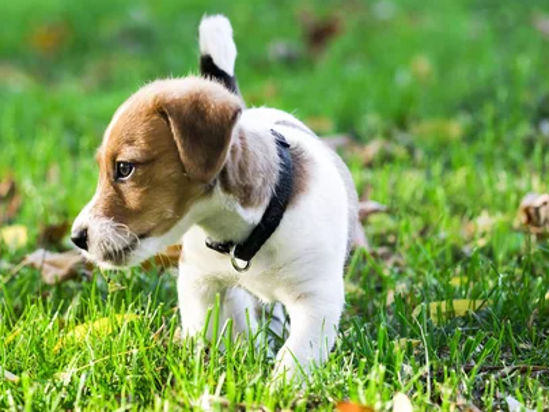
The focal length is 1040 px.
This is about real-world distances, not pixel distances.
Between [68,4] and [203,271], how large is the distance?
6515 millimetres

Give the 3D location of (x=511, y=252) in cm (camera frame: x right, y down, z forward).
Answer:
(88, 17, 391)

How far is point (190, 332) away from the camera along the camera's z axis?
9.96 feet

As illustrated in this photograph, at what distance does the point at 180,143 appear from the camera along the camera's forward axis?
2.60 metres

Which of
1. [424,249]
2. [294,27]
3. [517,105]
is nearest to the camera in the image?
[424,249]

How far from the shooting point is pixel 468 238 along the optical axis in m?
4.10

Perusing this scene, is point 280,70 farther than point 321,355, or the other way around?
point 280,70

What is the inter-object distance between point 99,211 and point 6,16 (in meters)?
6.65

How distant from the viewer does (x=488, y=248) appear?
3989mm

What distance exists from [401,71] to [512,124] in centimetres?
137

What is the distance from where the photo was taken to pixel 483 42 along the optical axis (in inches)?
279

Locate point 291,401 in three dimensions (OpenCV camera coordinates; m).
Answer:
(0.04, 0.47, 2.52)

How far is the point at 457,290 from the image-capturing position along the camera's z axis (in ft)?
11.3

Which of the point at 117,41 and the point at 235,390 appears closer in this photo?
the point at 235,390

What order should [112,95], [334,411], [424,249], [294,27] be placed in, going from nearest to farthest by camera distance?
[334,411] → [424,249] → [112,95] → [294,27]

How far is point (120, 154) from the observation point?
2.67 meters

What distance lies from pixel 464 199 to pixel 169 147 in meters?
2.13

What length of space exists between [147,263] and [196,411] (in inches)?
54.0

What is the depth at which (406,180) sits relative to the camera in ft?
15.5

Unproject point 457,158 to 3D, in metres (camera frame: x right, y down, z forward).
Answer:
(0.86, -0.22, 4.94)

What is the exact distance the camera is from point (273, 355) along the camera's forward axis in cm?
303

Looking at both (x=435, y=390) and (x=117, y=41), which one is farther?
(x=117, y=41)

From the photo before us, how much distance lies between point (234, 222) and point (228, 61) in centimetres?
71
